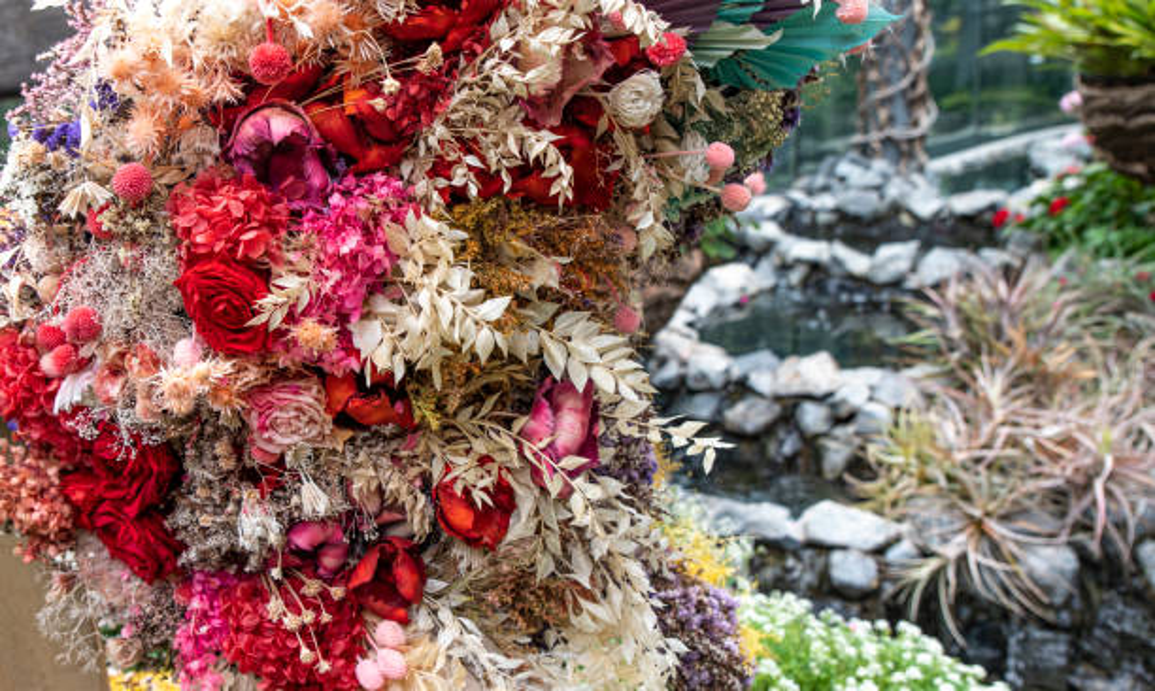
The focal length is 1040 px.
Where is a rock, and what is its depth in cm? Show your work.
Location: (752, 520)
Edge pixels: (699, 499), (801, 533)
Apparent size = √((801 - 699)² + (533 - 499)²) = 108 px
Actual size ≈ 28.6 cm
Distance from the camera = focal length · actual size / apparent size = 1040 · 28.6 / 108 = 275.4 cm
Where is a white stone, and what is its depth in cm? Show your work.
Location: (848, 527)
Edge pixels: (799, 520), (901, 535)
Apparent size = √((901 - 799)² + (535 - 520)²) = 103 px
Actual size ≈ 26.4 cm
Distance from the camera = focal length · actual size / apparent size = 1040 · 26.4 / 103 = 266.6 cm
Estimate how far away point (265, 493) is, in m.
1.08
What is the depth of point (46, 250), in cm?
109.8
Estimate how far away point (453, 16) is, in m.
1.04
